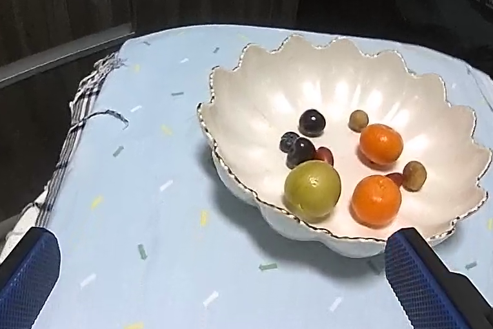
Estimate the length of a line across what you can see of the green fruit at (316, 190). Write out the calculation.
Real size ≈ 4.7 cm
Edges: (284, 190), (341, 190)
Size in the image = 341 − 284 = 57 px
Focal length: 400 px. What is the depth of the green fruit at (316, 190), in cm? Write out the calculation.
Distance from the camera = focal length × real size / size in the image = 400 × 4.7 / 57 = 33.0 cm
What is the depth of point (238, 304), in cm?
27.5
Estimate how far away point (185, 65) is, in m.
0.507
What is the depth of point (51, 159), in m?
0.737
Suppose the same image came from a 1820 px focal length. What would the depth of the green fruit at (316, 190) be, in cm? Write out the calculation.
Distance from the camera = focal length × real size / size in the image = 1820 × 4.7 / 57 = 150.1 cm
